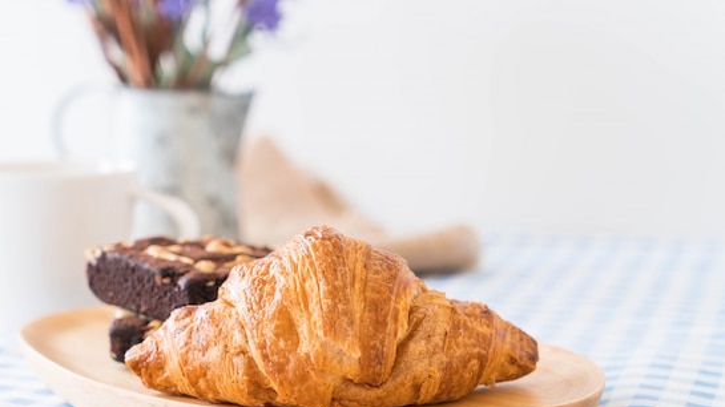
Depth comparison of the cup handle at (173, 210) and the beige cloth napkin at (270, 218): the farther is the beige cloth napkin.
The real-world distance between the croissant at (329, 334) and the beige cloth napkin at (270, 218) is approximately 459 mm.
